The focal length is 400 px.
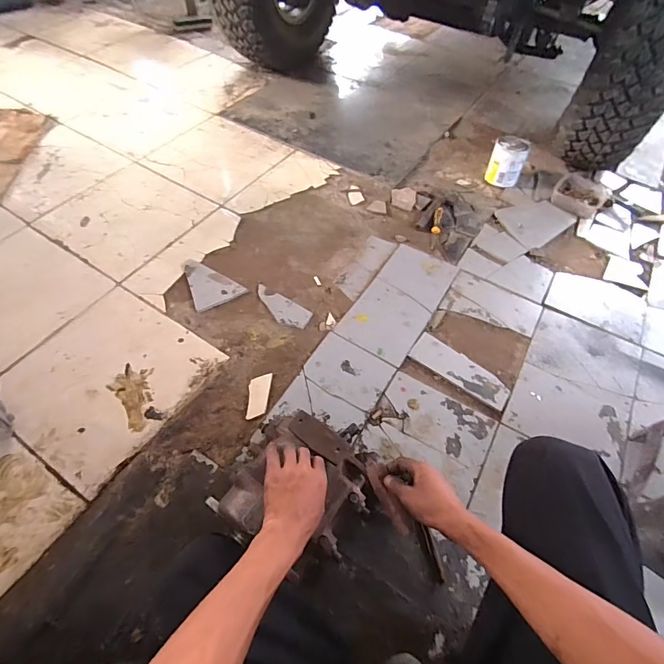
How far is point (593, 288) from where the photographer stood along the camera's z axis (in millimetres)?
1111

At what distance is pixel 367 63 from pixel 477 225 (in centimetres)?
132.5

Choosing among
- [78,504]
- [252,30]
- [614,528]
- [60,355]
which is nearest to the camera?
[614,528]

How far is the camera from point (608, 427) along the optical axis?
0.881 meters

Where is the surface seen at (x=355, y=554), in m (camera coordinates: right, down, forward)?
(0.044, 0.411, 0.740)

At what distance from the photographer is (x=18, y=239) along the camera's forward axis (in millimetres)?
1160

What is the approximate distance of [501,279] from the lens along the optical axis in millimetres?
1130

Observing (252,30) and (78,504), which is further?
(252,30)

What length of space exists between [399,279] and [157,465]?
0.748 meters

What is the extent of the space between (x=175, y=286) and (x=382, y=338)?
1.869 ft

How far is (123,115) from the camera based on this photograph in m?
1.581

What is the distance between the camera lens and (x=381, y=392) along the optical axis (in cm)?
91.9

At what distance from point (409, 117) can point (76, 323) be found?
143.0 centimetres

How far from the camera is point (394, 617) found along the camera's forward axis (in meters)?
0.683

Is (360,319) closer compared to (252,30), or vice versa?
(360,319)

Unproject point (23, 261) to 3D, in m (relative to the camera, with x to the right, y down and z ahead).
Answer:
(-0.852, -0.194, 1.107)

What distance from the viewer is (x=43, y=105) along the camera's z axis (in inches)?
61.79

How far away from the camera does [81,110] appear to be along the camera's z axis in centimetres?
157.0

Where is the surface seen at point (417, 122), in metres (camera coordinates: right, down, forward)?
(0.344, -0.840, 1.611)

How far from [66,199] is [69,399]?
28.80 inches

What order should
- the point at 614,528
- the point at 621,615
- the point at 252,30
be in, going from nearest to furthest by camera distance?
the point at 621,615
the point at 614,528
the point at 252,30

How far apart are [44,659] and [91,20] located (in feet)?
8.654

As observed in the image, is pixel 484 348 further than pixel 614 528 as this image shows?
Yes
